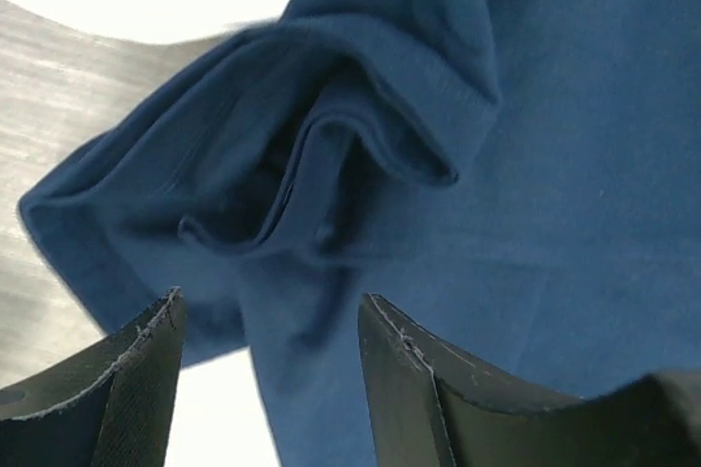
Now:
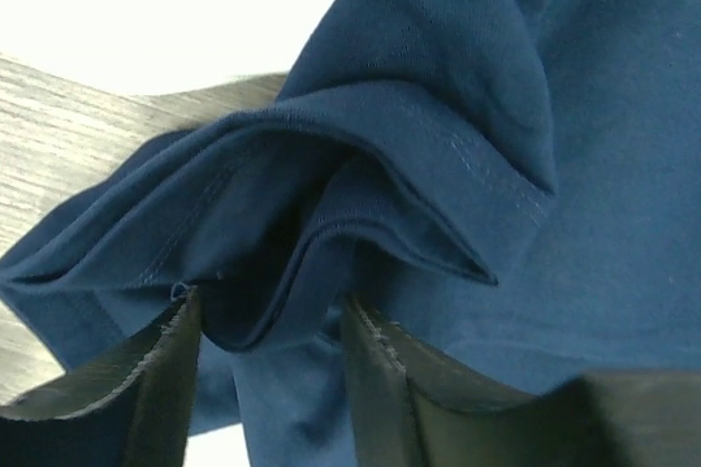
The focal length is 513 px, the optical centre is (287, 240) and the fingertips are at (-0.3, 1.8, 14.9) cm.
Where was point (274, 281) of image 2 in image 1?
[275, 186]
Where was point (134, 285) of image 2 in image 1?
[155, 198]
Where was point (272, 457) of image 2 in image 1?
[275, 365]
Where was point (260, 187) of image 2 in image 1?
[263, 105]
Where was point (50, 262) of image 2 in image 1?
[84, 174]
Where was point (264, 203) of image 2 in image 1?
[266, 119]
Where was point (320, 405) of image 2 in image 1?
[316, 316]
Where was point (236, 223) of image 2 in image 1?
[242, 139]
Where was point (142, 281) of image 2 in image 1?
[162, 193]
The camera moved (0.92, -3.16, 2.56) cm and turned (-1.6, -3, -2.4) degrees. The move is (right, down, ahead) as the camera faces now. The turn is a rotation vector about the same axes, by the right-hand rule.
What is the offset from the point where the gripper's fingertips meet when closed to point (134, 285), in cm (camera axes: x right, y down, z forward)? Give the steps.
Match in image 1: (155, 198)
Lens distortion: small
Corrected for the turn = (155, 198) rotated by (1.6, 3, 2.4) degrees = (185, 179)
Disparity in y = 179 − 285 = -106 px
Pixels from centre = 179 − 240 = -61 px
Depth = (focal length × move down − pixels from centre × move ahead) ÷ disparity = (513 × (-3.16) − (-61) × 2.56) ÷ (-106) = (-1621.08 − (-156.16)) ÷ (-106) = -1464.92 ÷ (-106) = 13.8 cm
Right of the camera = (x − centre x) × depth ÷ focal length = (134 − 287) × 13.8 ÷ 513 = -4.1 cm
Down from the camera = (y − centre y) × depth ÷ focal length = (285 − 240) × 13.8 ÷ 513 = 1.2 cm
Offset = (right, down, depth) − fingertips = (-4.1, 1.2, 13.8) − (-0.3, 1.8, 14.9) = (-3.8, -0.6, -1.1) cm
Would the fingertips close on that exact spot? maybe
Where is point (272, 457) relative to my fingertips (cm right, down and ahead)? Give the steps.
Match in image 1: (275, 365)
Lens distortion: small
Corrected for the turn = (275, 365) rotated by (1.6, 3, 2.4) degrees = (297, 350)
Disparity in y = 350 − 457 = -107 px
Pixels from centre = 350 − 240 = 110 px
Depth = (focal length × move down − pixels from centre × move ahead) ÷ disparity = (513 × (-3.16) − 110 × 2.56) ÷ (-107) = (-1621.08 − 281.6) ÷ (-107) = -1902.68 ÷ (-107) = 17.8 cm
Right of the camera = (x − centre x) × depth ÷ focal length = (272 − 287) × 17.8 ÷ 513 = -0.5 cm
Down from the camera = (y − centre y) × depth ÷ focal length = (457 − 240) × 17.8 ÷ 513 = 7.5 cm
Offset = (right, down, depth) − fingertips = (-0.5, 7.5, 17.8) − (-0.3, 1.8, 14.9) = (-0.2, 5.7, 2.9) cm
Would the fingertips close on that exact spot? no
